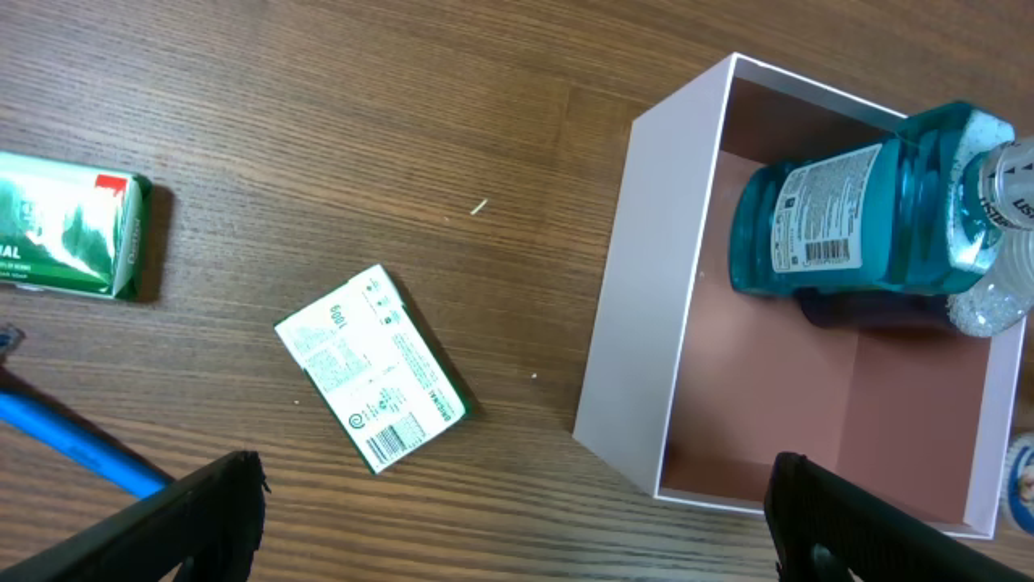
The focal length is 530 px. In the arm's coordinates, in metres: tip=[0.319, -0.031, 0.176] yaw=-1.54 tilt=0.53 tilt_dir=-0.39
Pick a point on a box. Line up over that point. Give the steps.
Box: at (727, 385)
Spot straight below the gripper: (436, 370)
Gap right in the image ≈ 0.182 m
Gap up in the image ≈ -0.017 m
Image right, in the arm's axes = (cos(yaw), sin(yaw)) = (cos(-1.54), sin(-1.54)) = (0.031, -1.000)
Image up, in the arm's axes = (-sin(yaw), cos(yaw)) = (1.000, 0.031)
Move = gap right × image right + gap up × image up = 0.182 × (0.031, -1.000) + (-0.017) × (1.000, 0.031) = (-0.011, -0.183) m
Goal = tip + move = (0.319, -0.031) + (-0.011, -0.183) = (0.308, -0.214) m
Distance to move = √((-0.011)² + (-0.183)²) = 0.183 m
Lined up to begin with (within 0.02 m)? 0.183 ≥ 0.02, so no
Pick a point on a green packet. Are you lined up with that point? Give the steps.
Green packet: at (73, 207)
Spot straight below the gripper: (436, 370)
Gap right in the image ≈ -0.153 m
Gap up in the image ≈ 0.071 m
Image right, in the arm's axes = (cos(yaw), sin(yaw)) = (cos(-1.54), sin(-1.54)) = (0.031, -1.000)
Image up, in the arm's axes = (-sin(yaw), cos(yaw)) = (1.000, 0.031)
Move = gap right × image right + gap up × image up = -0.153 × (0.031, -1.000) + 0.071 × (1.000, 0.031) = (0.066, 0.155) m
Goal = tip + move = (0.319, -0.031) + (0.066, 0.155) = (0.385, 0.124) m
Distance to move = √(0.066² + 0.155²) = 0.168 m
Lined up (within 0.02 m)? 0.168 ≥ 0.02, so no
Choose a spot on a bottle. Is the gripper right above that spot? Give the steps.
Bottle: at (884, 217)
Spot straight below the gripper: (436, 370)
Gap right in the image ≈ 0.181 m
Gap up in the image ≈ 0.070 m
Image right, in the arm's axes = (cos(yaw), sin(yaw)) = (cos(-1.54), sin(-1.54)) = (0.031, -1.000)
Image up, in the arm's axes = (-sin(yaw), cos(yaw)) = (1.000, 0.031)
Move = gap right × image right + gap up × image up = 0.181 × (0.031, -1.000) + 0.070 × (1.000, 0.031) = (0.076, -0.179) m
Goal = tip + move = (0.319, -0.031) + (0.076, -0.179) = (0.395, -0.210) m
Distance to move = √(0.076² + (-0.179)²) = 0.194 m
Lined up (within 0.02 m)? 0.194 ≥ 0.02, so no
